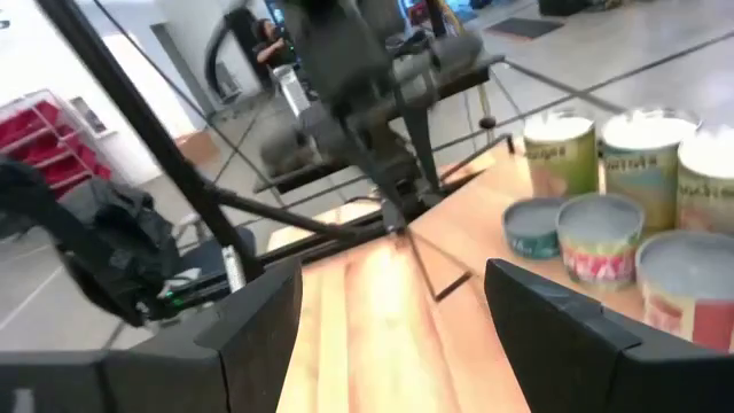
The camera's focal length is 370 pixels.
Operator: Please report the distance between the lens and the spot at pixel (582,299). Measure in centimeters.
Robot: about 7.7 cm
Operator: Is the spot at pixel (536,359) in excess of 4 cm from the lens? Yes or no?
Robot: yes
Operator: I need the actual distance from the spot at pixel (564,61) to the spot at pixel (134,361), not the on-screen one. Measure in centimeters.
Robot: about 437.4 cm
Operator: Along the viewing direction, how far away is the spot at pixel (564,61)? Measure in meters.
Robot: about 3.621 m
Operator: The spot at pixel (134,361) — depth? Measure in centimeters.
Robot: about 3.9 cm
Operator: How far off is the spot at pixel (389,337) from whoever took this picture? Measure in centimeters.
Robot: about 54.9 cm
